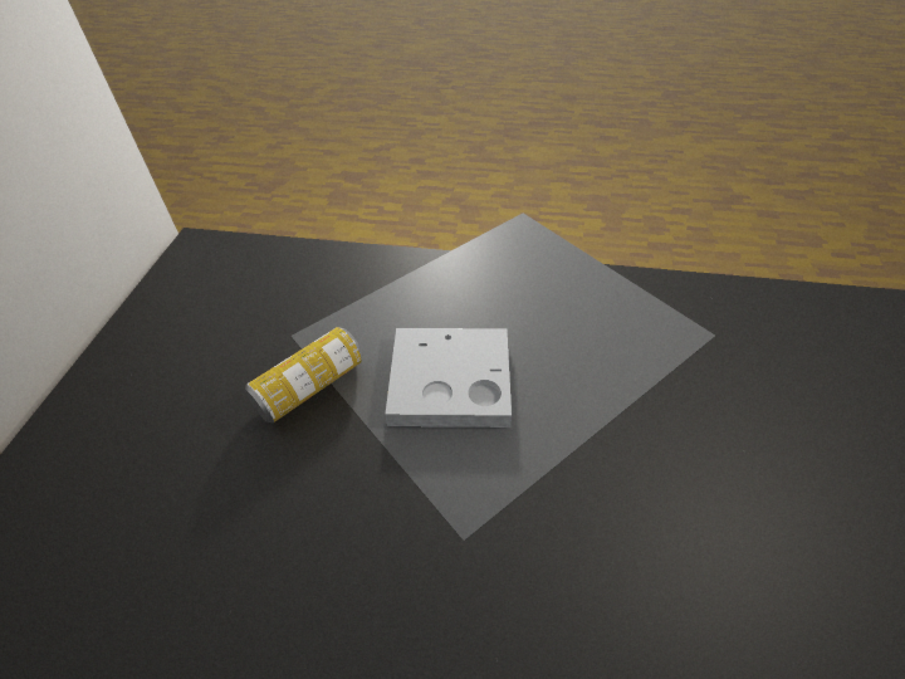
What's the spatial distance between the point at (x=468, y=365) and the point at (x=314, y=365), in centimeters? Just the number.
18
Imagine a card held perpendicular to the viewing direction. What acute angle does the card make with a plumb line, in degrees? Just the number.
48
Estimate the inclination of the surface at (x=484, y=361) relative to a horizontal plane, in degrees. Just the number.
0
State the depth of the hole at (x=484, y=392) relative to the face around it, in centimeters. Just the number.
1
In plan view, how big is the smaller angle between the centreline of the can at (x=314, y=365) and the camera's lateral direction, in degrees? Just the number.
44
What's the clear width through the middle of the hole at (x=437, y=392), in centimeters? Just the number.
4
